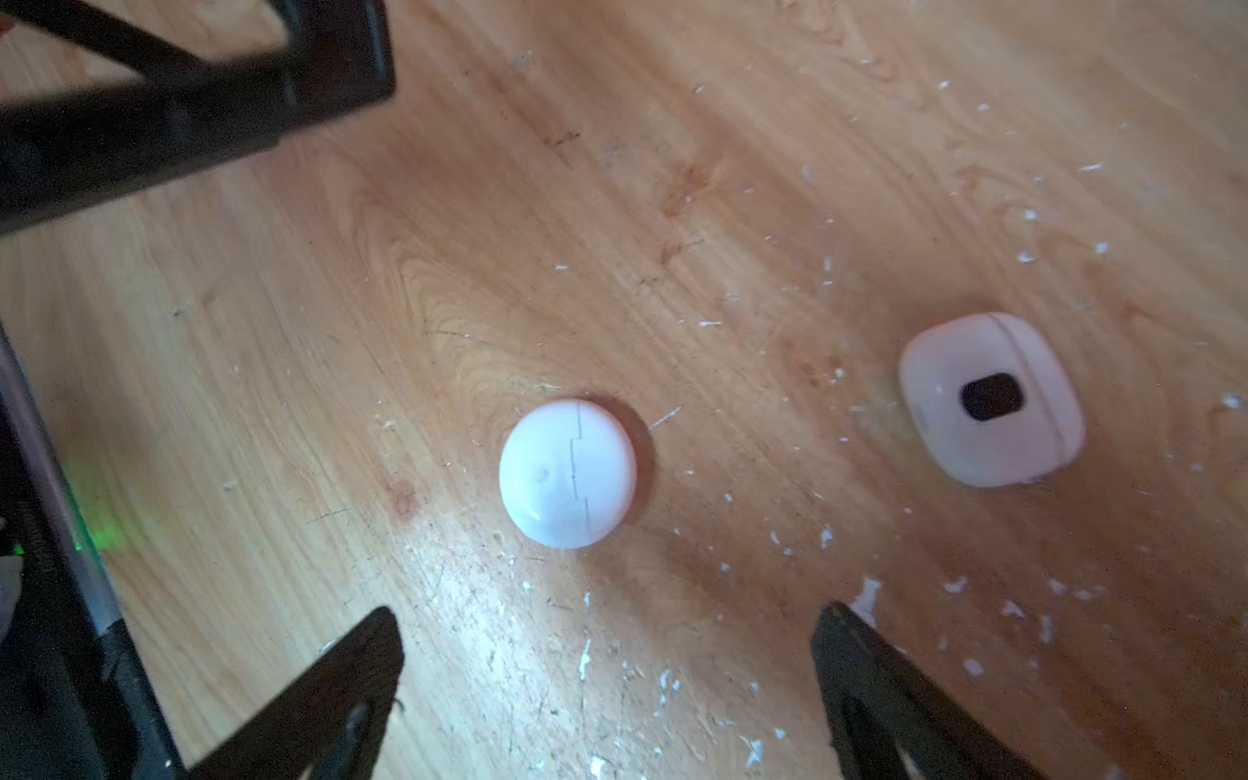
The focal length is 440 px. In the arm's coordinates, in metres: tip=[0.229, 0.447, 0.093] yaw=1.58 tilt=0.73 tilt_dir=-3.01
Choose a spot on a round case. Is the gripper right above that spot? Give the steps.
Round case: at (567, 473)
Going straight down, the gripper lands at: (626, 572)
Gap right in the image: about -0.019 m
Gap up in the image: about 0.033 m
Image right, in the arm's axes = (cos(yaw), sin(yaw)) = (cos(1.58), sin(1.58)) = (-0.009, 1.000)
Image up, in the arm's axes = (-sin(yaw), cos(yaw)) = (-1.000, -0.009)
Move = gap right * image right + gap up * image up = -0.019 * (-0.009, 1.000) + 0.033 * (-1.000, -0.009) = (-0.033, -0.019) m
Goal = tip + move = (0.229, 0.447) + (-0.033, -0.019) = (0.196, 0.428) m
Length of the move = sqrt((-0.033)^2 + (-0.019)^2) = 0.038 m
Lined up (within 0.02 m)? 0.038 >= 0.02, so no
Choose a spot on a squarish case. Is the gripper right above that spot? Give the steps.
Squarish case: at (986, 446)
Going straight down, the gripper lands at: (626, 572)
Gap right in the image: about 0.117 m
Gap up in the image: about 0.039 m
Image right, in the arm's axes = (cos(yaw), sin(yaw)) = (cos(1.58), sin(1.58)) = (-0.009, 1.000)
Image up, in the arm's axes = (-sin(yaw), cos(yaw)) = (-1.000, -0.009)
Move = gap right * image right + gap up * image up = 0.117 * (-0.009, 1.000) + 0.039 * (-1.000, -0.009) = (-0.040, 0.117) m
Goal = tip + move = (0.229, 0.447) + (-0.040, 0.117) = (0.189, 0.564) m
Length of the move = sqrt((-0.040)^2 + 0.117^2) = 0.124 m
Lined up (within 0.02 m)? 0.124 >= 0.02, so no
